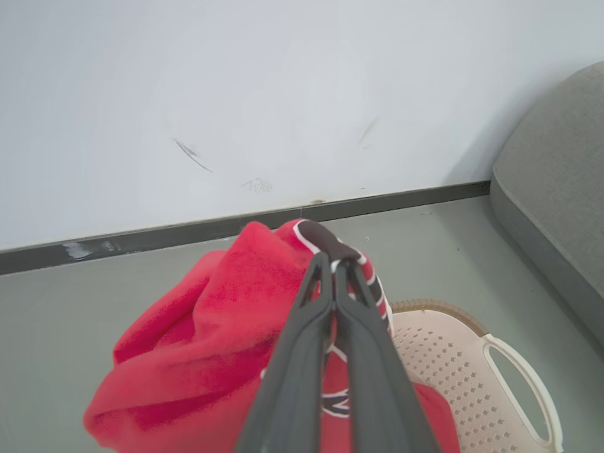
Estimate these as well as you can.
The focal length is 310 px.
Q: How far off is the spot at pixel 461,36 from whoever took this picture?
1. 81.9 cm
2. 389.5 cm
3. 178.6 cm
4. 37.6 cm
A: 4
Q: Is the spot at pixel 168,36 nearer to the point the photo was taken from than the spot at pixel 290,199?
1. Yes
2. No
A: 1
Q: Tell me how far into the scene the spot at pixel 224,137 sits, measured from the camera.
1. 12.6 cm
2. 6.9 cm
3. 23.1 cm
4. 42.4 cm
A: 4
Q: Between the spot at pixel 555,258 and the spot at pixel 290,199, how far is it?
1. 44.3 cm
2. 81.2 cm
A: 1
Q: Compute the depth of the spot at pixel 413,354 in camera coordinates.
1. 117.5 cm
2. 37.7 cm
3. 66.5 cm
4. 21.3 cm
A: 2
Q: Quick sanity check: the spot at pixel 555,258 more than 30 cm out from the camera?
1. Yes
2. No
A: 1
